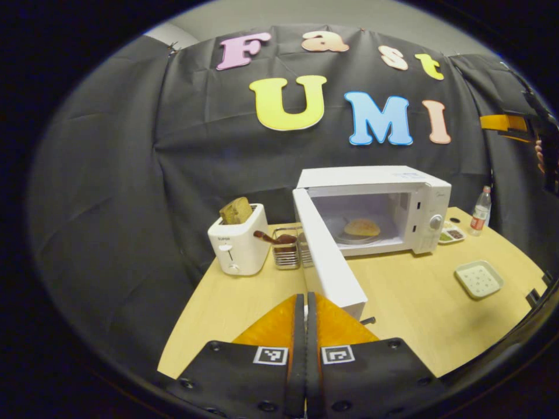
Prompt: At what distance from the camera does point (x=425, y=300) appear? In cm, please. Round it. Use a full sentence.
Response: From where the picture was taken, point (x=425, y=300) is about 29 centimeters away.

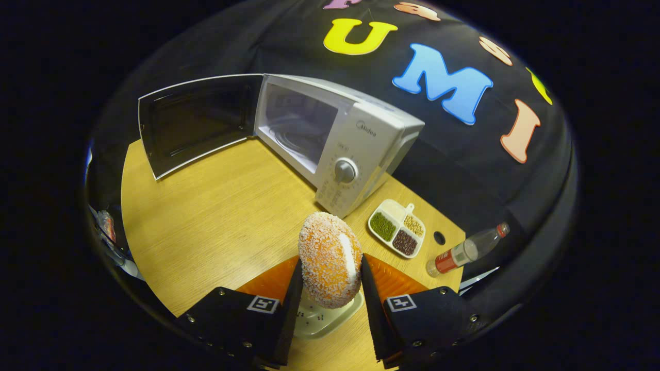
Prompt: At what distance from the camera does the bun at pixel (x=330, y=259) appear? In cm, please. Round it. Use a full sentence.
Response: From where the picture was taken, the bun at pixel (x=330, y=259) is about 12 centimeters away.

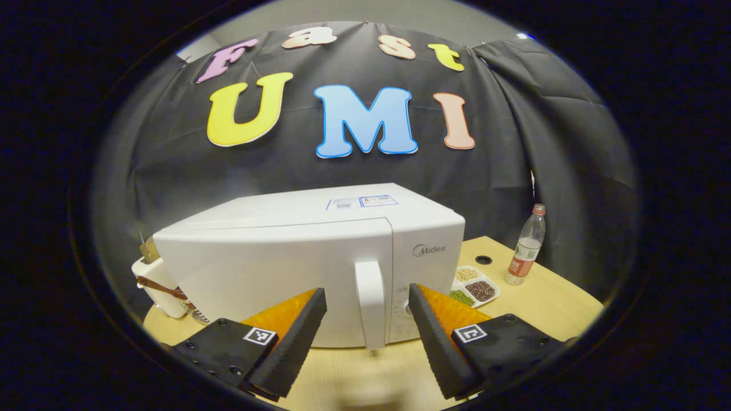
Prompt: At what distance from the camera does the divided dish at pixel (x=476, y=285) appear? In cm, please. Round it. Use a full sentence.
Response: From where the picture was taken, the divided dish at pixel (x=476, y=285) is about 34 centimeters away.

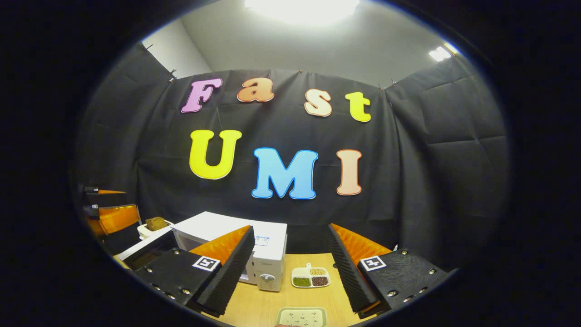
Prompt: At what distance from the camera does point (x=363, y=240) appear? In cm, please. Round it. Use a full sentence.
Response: From where the picture was taken, point (x=363, y=240) is about 10 centimeters away.

